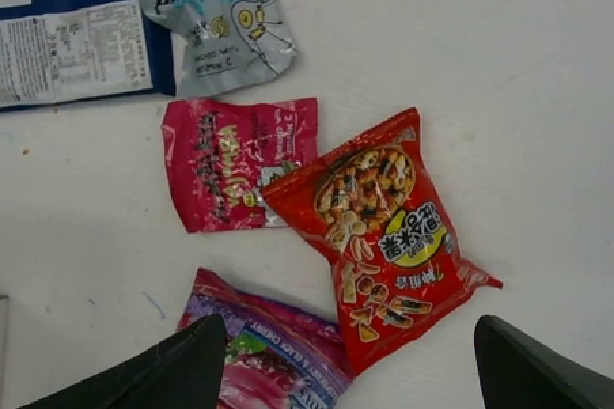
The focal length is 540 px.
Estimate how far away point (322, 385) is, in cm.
35.6
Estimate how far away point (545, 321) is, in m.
0.39
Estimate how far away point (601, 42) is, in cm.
36.6
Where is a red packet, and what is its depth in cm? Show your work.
Position in the image: (385, 238)
Edges: (336, 148), (426, 330)
Apparent size = sqrt((426 - 336)^2 + (330 - 148)^2) = 203 px
Physical size ≈ 13.4 cm
Depth = focal length * physical size / apparent size = 540 * 13.4 / 203 = 35.6 cm
